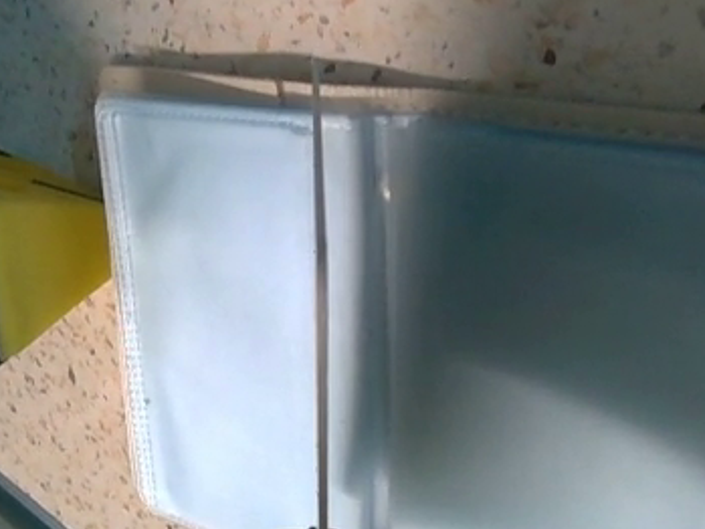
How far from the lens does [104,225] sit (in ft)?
0.598

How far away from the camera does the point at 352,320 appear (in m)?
0.143

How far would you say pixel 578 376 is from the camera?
0.121 meters

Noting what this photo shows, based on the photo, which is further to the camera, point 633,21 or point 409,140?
point 409,140

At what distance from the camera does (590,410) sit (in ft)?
0.398

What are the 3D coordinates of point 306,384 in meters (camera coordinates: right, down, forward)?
(-0.009, 0.024, 0.155)

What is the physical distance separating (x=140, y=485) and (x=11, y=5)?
12.8cm

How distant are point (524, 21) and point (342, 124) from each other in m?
0.035

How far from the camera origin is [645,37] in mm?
103

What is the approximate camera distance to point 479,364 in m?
0.131

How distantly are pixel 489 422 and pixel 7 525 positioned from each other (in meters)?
0.243

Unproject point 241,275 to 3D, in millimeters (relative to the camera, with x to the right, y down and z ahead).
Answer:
(-22, 2, 158)

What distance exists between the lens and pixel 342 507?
0.155 meters

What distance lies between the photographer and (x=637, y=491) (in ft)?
0.395

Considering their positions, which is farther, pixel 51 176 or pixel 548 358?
pixel 51 176

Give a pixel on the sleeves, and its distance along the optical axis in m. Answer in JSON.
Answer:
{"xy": [617, 356], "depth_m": 0.116}

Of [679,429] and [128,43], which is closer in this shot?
[679,429]
